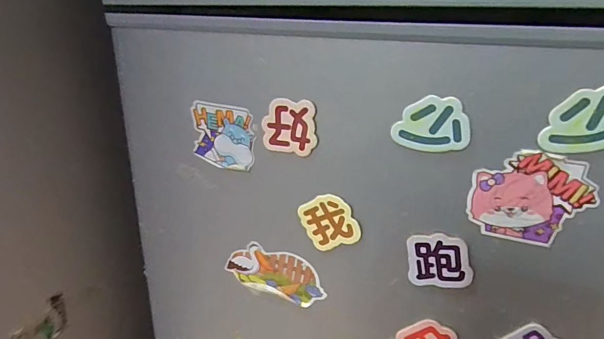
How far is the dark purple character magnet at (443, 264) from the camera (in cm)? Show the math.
Opposite edges: (407, 273), (473, 272)
Real size ≈ 3.6 cm
Size in the image = √((473 − 407)² + (273 − 272)²) = 66 px
Focal length ≈ 400 px
Distance = focal length × real size ÷ size in the image = 400 × 3.6 ÷ 66 = 21.8 cm
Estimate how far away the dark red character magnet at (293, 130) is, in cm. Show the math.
Opposite edges: (301, 99), (301, 157)
Real size ≈ 3.3 cm
Size in the image = 157 − 99 = 58 px
Distance = focal length × real size ÷ size in the image = 400 × 3.3 ÷ 58 = 22.8 cm
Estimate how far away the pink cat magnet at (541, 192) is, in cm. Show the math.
Opposite edges: (467, 198), (599, 198)
Real size ≈ 6.5 cm
Size in the image = 599 − 467 = 132 px
Distance = focal length × real size ÷ size in the image = 400 × 6.5 ÷ 132 = 19.7 cm
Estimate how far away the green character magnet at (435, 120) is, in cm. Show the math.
Opposite edges: (390, 130), (471, 130)
Real size ≈ 4.0 cm
Size in the image = 471 − 390 = 81 px
Distance = focal length × real size ÷ size in the image = 400 × 4.0 ÷ 81 = 19.8 cm
